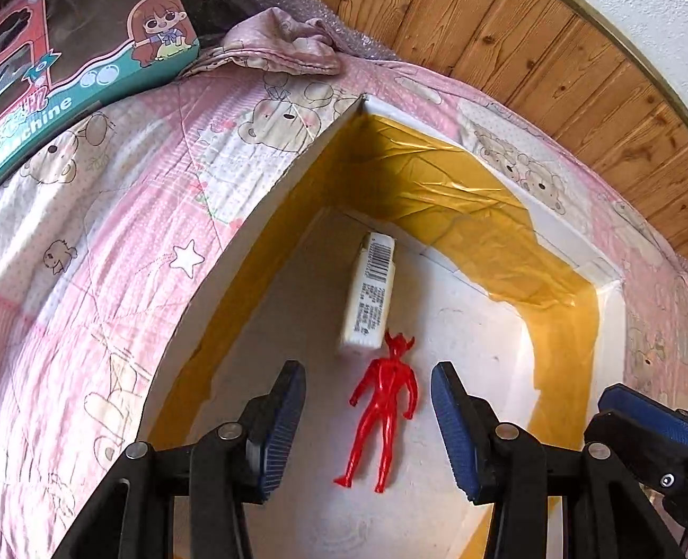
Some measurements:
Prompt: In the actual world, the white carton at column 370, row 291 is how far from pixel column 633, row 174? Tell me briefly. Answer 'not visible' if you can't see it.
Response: Estimated: 52.3 cm.

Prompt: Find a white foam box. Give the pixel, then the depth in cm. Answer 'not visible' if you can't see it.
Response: column 282, row 188, 14.2 cm

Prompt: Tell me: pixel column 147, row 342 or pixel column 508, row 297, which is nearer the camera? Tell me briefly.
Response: Pixel column 147, row 342, by the look of it.

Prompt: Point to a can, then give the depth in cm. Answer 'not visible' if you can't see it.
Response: not visible

